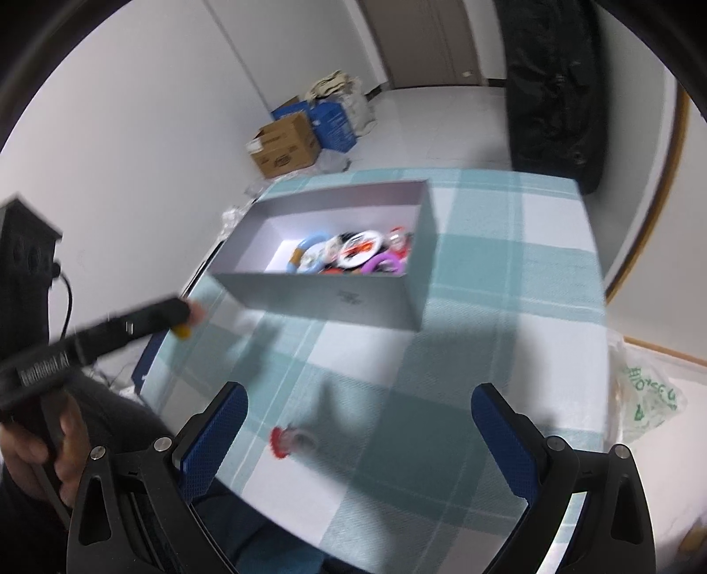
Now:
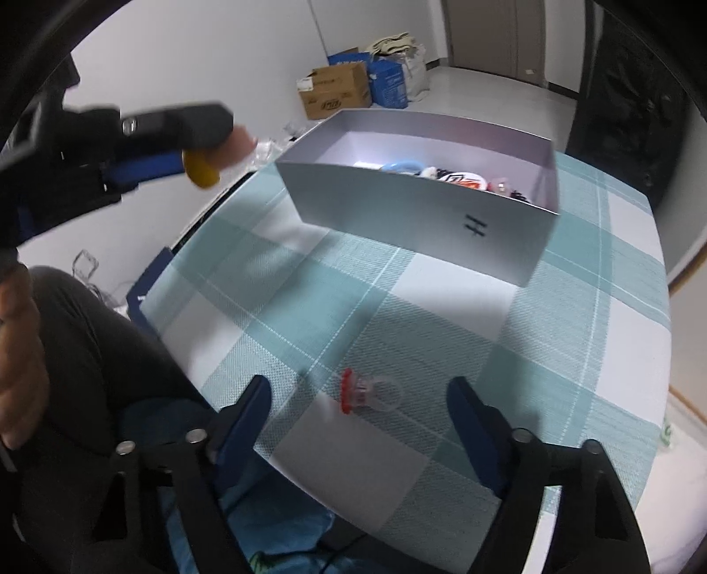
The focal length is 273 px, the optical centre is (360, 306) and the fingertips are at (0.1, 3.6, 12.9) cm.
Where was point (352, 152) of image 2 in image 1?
[276, 234]
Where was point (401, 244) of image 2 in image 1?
[316, 316]
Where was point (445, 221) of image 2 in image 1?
[329, 297]
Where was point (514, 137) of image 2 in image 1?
[395, 189]
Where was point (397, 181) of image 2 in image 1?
[287, 278]
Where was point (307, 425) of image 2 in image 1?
[260, 470]
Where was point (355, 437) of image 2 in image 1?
[292, 476]
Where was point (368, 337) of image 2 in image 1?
[294, 399]
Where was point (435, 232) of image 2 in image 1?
[328, 306]
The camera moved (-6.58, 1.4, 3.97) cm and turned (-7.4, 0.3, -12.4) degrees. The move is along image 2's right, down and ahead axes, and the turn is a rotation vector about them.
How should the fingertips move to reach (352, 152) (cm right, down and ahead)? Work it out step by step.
In image 1: (276, 234)
Lens distortion: too large to triangulate
Depth ≈ 23.8 cm
Right of the camera ≈ -0.8 cm
Down from the camera ≈ -15.1 cm
From the fingertips = (right, down, depth) − fingertips = (-0.8, -15.1, 23.8) − (0.1, 3.6, 12.9) = (-0.9, -18.7, 10.9) cm
Is that point where the fingertips would close? no
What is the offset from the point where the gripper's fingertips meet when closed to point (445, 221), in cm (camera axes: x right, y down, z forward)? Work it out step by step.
In image 1: (329, 297)
Lens distortion: small
With the camera's turn undone = (329, 297) rotated by (7.4, -0.3, 12.4) degrees = (334, 255)
Shift in x = 334 − 445 = -111 px
Pixels from centre = 334 − 360 = -26 px
Depth = (focal length × move right − pixels from centre × move ahead) ÷ shift = (273 × (-6.58) − (-26) × 3.97) ÷ (-111) = (-1796.34 − (-103.22)) ÷ (-111) = -1693.12 ÷ (-111) = 15.3 cm
Right of the camera ≈ 5.1 cm
Down from the camera ≈ -5.1 cm
From the fingertips = (right, down, depth) − fingertips = (5.1, -5.1, 15.3) − (0.1, 3.6, 12.9) = (5.0, -8.7, 2.4) cm
Is that point where the fingertips would close? no
